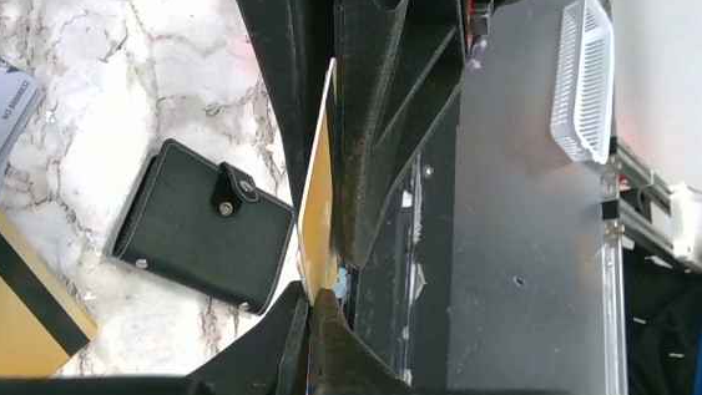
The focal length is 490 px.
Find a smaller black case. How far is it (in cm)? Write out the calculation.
Position in the image: (202, 228)
Edges: (136, 195), (284, 258)
Size in pixels = √((284 - 136)² + (258 - 195)²) = 161 px
Actual size ≈ 10.6 cm
Depth = focal length × actual size / size in pixels = 490 × 10.6 / 161 = 32.3 cm
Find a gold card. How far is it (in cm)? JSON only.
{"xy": [318, 266], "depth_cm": 13.3}
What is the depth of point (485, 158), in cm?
56.2
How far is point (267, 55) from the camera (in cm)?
13.2
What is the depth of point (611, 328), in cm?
73.7
